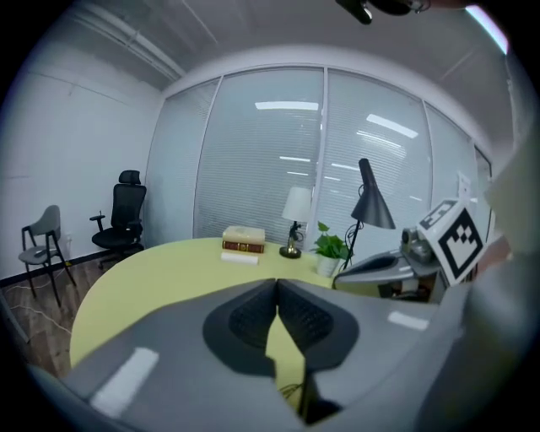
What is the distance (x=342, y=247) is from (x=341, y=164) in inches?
26.22

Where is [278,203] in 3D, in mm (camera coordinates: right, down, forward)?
(40, -88, 969)

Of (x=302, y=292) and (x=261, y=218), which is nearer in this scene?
(x=302, y=292)

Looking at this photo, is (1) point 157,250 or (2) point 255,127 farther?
(2) point 255,127

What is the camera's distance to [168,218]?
126.2cm

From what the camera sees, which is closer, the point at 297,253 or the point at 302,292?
the point at 302,292

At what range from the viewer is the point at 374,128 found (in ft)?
2.47

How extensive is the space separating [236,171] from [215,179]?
0.22 m

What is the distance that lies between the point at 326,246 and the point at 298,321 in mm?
460

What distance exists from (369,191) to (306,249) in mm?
710

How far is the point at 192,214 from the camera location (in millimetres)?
1159

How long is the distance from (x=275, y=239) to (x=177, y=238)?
1143 mm

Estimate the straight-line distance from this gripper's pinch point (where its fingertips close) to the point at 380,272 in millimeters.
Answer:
122

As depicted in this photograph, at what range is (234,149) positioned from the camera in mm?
1007

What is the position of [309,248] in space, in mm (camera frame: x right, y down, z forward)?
(286, 263, 962)

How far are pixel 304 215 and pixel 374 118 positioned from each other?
3.504 feet

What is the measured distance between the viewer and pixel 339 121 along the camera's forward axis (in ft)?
2.66

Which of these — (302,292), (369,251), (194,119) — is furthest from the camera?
(194,119)

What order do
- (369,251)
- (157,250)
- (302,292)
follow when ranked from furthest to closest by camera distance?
1. (369,251)
2. (157,250)
3. (302,292)

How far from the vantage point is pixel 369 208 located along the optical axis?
31.5cm

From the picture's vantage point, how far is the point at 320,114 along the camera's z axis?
2.718 feet

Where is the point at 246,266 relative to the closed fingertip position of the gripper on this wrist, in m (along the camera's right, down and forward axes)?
(-0.121, 0.168, 0.412)

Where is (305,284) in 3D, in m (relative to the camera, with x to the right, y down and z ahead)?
(0.024, 0.052, 0.086)

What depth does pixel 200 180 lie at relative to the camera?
43.68 inches

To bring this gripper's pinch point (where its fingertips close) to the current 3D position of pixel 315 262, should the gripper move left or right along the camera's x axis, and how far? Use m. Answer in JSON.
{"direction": "right", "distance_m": 0.220}

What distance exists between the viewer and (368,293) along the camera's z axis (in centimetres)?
11.3

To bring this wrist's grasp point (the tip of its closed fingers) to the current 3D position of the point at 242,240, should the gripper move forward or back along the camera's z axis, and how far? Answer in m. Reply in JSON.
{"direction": "forward", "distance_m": 0.542}
